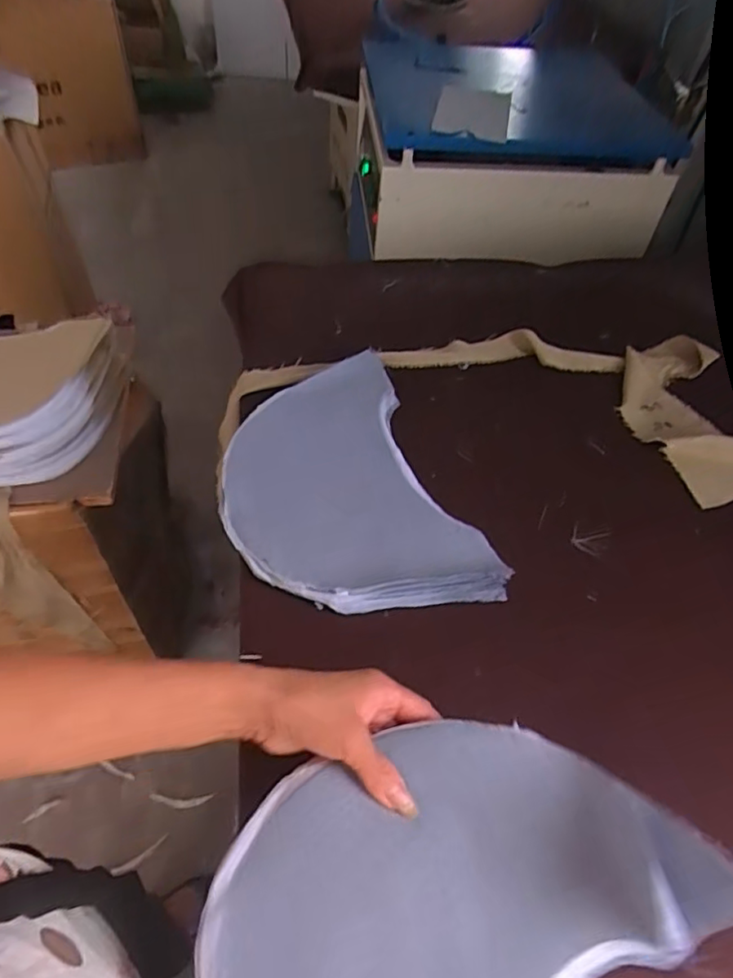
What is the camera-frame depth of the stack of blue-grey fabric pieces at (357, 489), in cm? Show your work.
Opposite edges: (351, 356), (501, 602)
True span across the line of sight ≈ 27.3 cm
Apparent span = √((501 - 351)² + (602 - 356)²) = 288 px
Focal length ≈ 590 px
Depth = focal length · true span / apparent span = 590 · 27.3 / 288 = 55.9 cm
